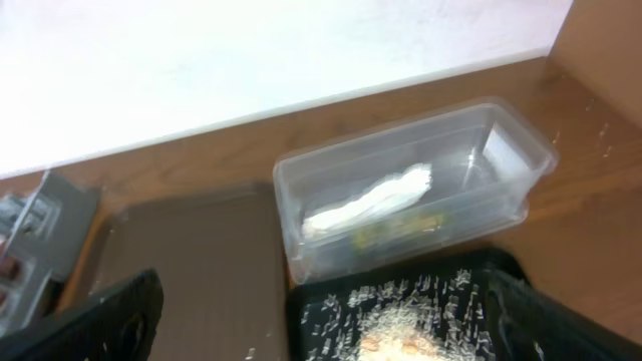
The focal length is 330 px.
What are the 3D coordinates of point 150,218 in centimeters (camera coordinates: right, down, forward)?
(-27.4, 6.4, 53.3)

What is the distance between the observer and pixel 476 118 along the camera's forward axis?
455 mm

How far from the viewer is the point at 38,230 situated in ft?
1.54

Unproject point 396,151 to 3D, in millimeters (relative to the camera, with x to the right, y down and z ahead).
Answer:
(112, -39, 464)

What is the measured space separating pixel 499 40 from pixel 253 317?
642mm

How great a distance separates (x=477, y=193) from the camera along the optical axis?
1.169ft

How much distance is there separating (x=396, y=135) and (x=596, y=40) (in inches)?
16.84

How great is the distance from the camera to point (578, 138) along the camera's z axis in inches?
19.94

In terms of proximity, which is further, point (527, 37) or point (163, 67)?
point (527, 37)

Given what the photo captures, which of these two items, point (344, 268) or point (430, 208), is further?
point (344, 268)

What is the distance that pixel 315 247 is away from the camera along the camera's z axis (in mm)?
362

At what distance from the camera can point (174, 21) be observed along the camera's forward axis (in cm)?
49.8

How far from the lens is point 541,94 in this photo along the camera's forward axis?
22.92 inches

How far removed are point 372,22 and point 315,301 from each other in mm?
451

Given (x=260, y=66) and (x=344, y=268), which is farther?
(x=260, y=66)

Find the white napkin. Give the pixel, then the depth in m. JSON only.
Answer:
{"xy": [370, 202], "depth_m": 0.465}

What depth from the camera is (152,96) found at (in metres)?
0.58

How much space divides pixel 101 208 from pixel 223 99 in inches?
11.31
